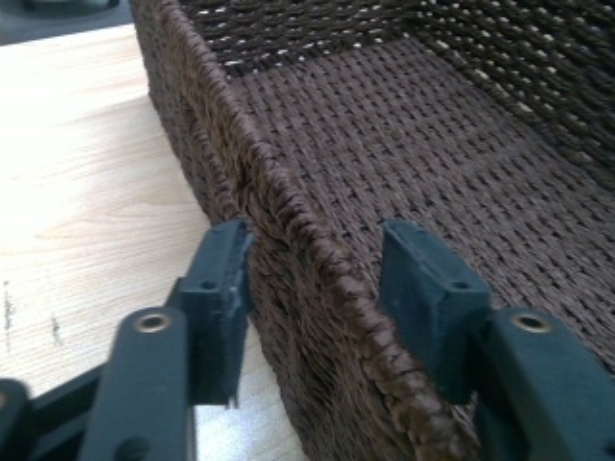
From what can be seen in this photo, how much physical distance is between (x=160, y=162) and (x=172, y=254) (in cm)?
7.8

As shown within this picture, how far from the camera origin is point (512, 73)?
0.319m

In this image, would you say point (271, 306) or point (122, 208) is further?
point (122, 208)

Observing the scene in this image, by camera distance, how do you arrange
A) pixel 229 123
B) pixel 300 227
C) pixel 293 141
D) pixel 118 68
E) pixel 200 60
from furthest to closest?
pixel 118 68 > pixel 293 141 > pixel 200 60 > pixel 229 123 > pixel 300 227

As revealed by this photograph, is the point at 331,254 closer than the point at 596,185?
Yes

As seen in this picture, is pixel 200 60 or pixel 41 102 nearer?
pixel 200 60

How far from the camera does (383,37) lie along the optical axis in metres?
0.371

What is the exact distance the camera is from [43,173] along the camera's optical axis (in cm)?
25.6

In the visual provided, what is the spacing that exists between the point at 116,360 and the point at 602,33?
319mm

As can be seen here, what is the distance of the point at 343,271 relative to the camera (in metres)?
0.084

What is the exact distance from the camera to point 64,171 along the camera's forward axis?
0.258 metres

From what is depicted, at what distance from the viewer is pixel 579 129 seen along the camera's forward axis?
0.290m

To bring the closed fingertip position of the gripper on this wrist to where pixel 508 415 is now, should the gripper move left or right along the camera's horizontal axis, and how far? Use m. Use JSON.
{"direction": "right", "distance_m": 0.030}

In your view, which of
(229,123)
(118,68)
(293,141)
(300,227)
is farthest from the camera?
(118,68)

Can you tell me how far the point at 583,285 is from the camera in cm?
23.1

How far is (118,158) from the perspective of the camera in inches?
10.67

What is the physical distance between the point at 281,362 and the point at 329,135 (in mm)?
169

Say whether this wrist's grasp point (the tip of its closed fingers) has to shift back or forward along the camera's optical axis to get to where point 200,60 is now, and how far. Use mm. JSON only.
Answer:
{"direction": "forward", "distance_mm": 41}

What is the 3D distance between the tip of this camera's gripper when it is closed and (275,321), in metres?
0.055

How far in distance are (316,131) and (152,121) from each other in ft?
0.397

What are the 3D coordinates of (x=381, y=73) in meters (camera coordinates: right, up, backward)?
(0.058, 0.125, -0.340)

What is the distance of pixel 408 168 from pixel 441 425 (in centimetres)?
22.4

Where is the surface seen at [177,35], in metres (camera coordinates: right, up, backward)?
(-0.056, 0.084, -0.175)

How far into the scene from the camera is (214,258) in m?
0.084

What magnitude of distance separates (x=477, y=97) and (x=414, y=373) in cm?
31.1

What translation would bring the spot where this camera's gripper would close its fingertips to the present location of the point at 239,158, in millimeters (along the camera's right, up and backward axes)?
(-22, 31, -19)

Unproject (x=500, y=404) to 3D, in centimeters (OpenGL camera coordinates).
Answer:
(3.0, -2.7, -6.7)
